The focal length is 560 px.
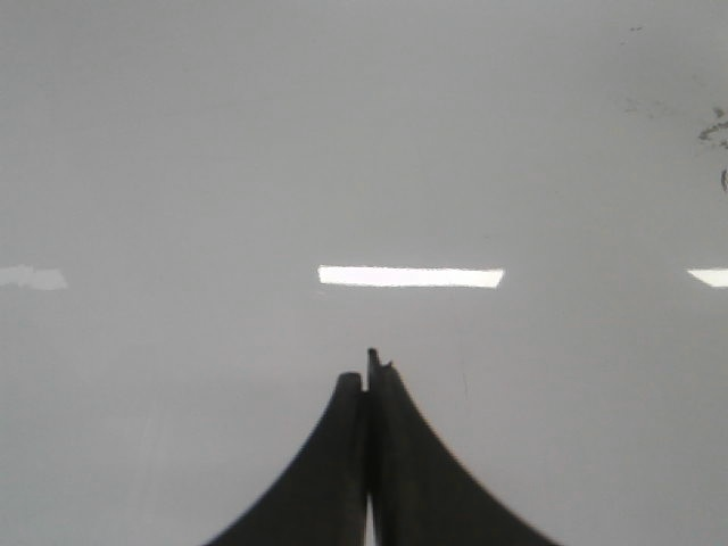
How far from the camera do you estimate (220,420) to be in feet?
1.177

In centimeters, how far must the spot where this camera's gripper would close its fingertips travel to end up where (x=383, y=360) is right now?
24.7

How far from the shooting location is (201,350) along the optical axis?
1.193 feet

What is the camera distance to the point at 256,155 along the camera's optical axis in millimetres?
380

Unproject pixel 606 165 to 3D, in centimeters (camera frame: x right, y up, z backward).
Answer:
(16.5, 6.3, -37.8)

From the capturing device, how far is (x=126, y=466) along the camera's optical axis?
14.05 inches

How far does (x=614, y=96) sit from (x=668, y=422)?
21.7 cm

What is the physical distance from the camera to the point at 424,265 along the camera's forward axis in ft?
1.209

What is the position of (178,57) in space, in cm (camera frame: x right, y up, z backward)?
(-12.6, 14.0, -39.0)

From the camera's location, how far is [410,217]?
0.373 metres

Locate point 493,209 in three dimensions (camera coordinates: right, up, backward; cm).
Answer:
(8.8, 3.3, -37.3)

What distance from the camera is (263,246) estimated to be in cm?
37.1

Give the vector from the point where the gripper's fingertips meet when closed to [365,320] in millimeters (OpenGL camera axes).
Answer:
(0, -7, -248)

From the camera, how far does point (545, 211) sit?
1.225 feet

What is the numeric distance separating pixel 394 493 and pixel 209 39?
0.383 metres

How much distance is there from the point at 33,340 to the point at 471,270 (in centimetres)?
28.8

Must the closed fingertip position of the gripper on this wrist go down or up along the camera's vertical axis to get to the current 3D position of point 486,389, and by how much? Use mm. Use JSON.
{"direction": "down", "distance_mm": 51}

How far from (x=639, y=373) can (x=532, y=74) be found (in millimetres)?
210

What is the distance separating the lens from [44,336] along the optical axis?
14.43 inches

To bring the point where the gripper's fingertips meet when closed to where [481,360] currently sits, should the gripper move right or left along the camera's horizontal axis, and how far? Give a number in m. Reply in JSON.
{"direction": "right", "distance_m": 0.075}

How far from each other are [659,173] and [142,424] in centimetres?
37.6

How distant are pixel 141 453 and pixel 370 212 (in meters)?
0.212
